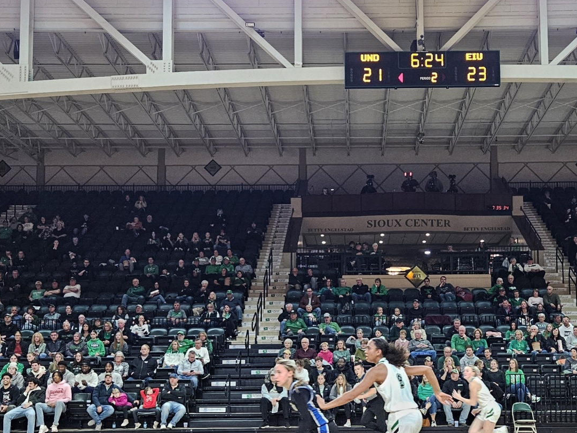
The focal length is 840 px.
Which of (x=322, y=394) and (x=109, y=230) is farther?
(x=109, y=230)

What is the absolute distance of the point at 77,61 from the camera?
25468mm

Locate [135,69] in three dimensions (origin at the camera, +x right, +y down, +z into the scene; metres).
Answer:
(-4.55, -4.41, 26.15)

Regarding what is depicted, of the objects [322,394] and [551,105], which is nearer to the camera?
[322,394]

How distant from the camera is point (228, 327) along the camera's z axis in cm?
2307

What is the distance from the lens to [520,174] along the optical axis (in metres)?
36.2

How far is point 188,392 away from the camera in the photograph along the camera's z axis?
18902 mm

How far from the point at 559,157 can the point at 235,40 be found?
60.6 ft

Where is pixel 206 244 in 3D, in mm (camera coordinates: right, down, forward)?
(-2852, 1001, 29997)

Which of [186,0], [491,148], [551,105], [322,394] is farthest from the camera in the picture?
[491,148]

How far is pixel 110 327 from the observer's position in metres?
22.0

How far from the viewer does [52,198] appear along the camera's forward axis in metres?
36.4

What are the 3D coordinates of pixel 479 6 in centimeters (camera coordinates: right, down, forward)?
(455, -498, 1987)

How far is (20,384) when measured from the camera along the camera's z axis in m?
19.1

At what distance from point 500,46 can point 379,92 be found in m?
5.84

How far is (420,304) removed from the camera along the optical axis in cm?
2344

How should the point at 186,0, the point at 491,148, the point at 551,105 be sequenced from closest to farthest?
the point at 186,0 < the point at 551,105 < the point at 491,148

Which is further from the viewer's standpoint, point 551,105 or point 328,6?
point 551,105

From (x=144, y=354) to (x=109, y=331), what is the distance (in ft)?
7.30

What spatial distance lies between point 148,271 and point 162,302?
10.0 feet

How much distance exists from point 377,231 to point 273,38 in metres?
12.2

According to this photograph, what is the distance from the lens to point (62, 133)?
3522 centimetres

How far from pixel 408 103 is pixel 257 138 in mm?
8051
